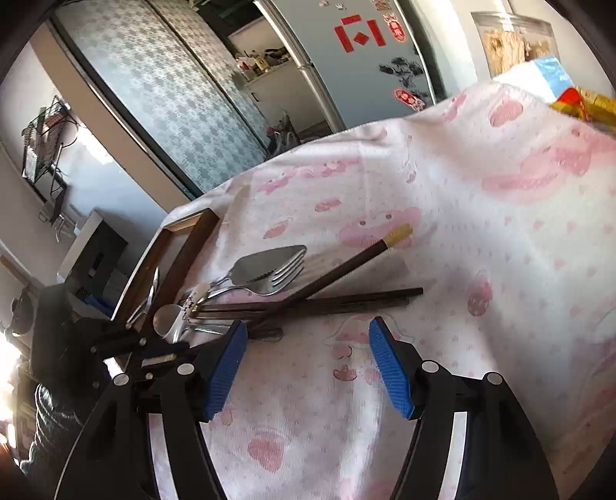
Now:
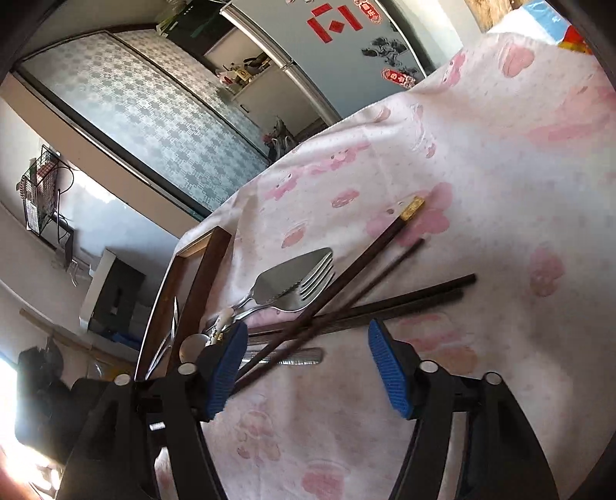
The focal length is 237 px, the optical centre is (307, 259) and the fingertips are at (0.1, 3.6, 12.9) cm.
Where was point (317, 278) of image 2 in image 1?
[289, 269]
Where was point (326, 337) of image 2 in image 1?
[287, 320]
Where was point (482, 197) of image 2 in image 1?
[444, 225]
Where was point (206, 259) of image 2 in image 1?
[192, 236]
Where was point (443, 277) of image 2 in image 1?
[395, 286]
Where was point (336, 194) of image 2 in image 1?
[321, 199]
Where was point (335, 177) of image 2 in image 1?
[324, 184]
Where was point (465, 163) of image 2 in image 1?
[435, 194]
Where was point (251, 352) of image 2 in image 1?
[220, 326]
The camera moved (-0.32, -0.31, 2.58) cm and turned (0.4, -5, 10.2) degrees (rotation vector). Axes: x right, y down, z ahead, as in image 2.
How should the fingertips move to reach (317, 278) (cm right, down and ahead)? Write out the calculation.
In image 1: (289, 269)
Lens distortion: small
With the camera's turn undone = (289, 269) rotated by (-0.4, 5, -10.2) degrees = (312, 272)
Disparity in y = 272 − 278 = -6 px, too small to triangulate
Estimated depth ≈ 18.4 cm
Right of the camera = (x − centre x) × depth ÷ focal length = (317 − 307) × 18.4 ÷ 237 = 0.8 cm
Down from the camera = (y − centre y) × depth ÷ focal length = (278 − 259) × 18.4 ÷ 237 = 1.5 cm
From the fingertips = (right, down, depth) − fingertips = (0.8, 1.5, 18.4) − (0.1, 3.6, 12.9) = (0.7, -2.1, 5.5) cm
Would the fingertips close on that exact spot? no
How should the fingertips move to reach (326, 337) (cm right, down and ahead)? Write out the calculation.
In image 1: (287, 320)
Lens distortion: small
With the camera's turn undone = (287, 320) rotated by (-0.4, 5, -10.2) degrees = (319, 322)
Disparity in y = 322 − 337 = -15 px
Pixels from centre = 322 − 259 = 63 px
Depth = (focal length × move down − pixels from centre × move ahead) ÷ disparity = (237 × (-0.31) − 63 × 2.58) ÷ (-15) = (-73.47 − 162.54) ÷ (-15) = -236.01 ÷ (-15) = 15.7 cm
Right of the camera ≈ 1.3 cm
Down from the camera ≈ 5.4 cm
From the fingertips = (right, down, depth) − fingertips = (1.3, 5.4, 15.7) − (0.1, 3.6, 12.9) = (1.2, 1.8, 2.8) cm
Would the fingertips close on that exact spot? no
